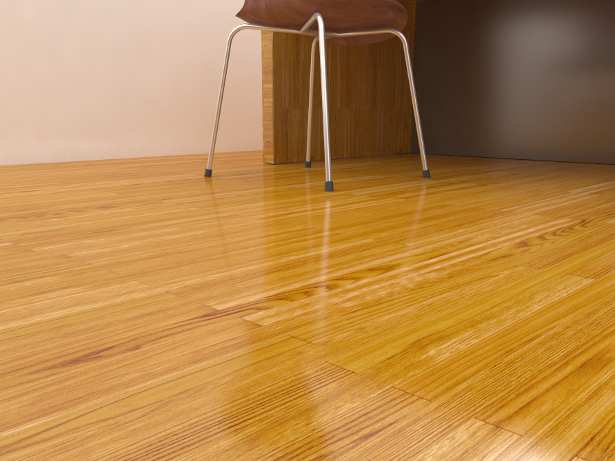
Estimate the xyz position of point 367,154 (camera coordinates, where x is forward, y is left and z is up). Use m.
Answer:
(2.19, -0.22, 0.27)

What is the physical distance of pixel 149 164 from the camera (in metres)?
1.89

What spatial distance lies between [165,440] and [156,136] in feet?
6.66

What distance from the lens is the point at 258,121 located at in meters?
2.56

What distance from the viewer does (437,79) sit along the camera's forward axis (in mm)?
2253

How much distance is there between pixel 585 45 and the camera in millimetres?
1882

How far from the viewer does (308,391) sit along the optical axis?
354mm

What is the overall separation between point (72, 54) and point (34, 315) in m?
1.69

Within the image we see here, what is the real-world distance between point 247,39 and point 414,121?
2.45 feet

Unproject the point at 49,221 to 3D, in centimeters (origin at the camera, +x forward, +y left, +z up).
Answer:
(90, 38, 1)

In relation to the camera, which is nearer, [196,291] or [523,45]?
[196,291]

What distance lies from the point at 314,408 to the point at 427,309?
0.19 m

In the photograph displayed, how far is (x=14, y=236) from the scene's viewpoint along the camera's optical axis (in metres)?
0.80

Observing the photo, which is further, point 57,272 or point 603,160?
point 603,160

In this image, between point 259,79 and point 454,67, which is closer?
point 454,67

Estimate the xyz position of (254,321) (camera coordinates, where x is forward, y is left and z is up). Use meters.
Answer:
(0.47, 0.04, -0.07)

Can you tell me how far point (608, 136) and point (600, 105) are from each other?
0.10 metres

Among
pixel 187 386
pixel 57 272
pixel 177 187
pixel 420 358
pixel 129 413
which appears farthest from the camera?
pixel 177 187

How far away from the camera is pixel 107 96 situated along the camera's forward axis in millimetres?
2064

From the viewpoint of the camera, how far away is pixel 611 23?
5.98 ft

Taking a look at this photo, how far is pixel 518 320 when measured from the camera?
0.47 metres

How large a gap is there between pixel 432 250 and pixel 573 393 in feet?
1.22

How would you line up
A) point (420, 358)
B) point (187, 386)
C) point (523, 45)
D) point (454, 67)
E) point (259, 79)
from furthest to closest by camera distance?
point (259, 79) > point (454, 67) > point (523, 45) > point (420, 358) > point (187, 386)
